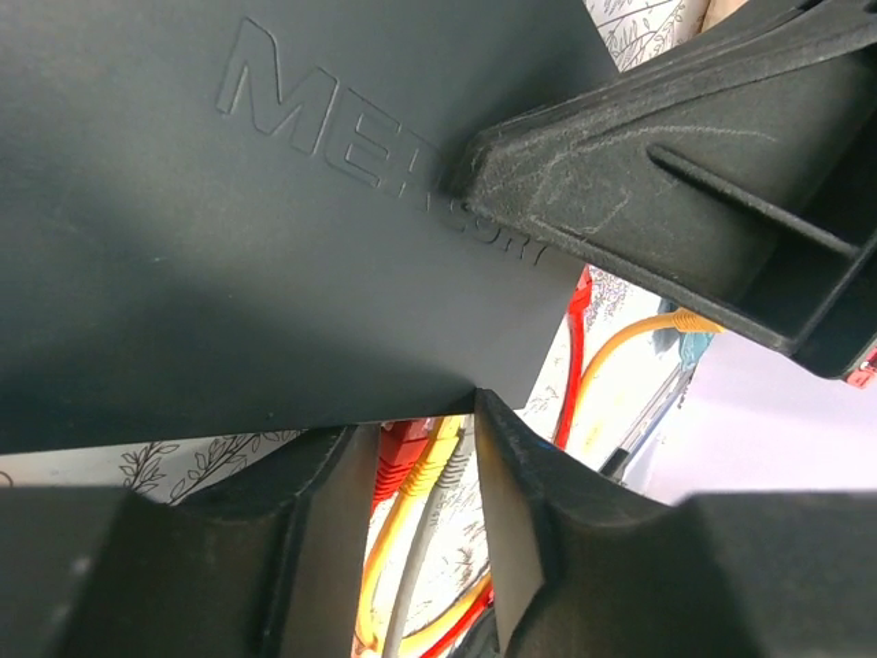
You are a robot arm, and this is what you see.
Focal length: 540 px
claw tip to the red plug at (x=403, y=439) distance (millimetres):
12
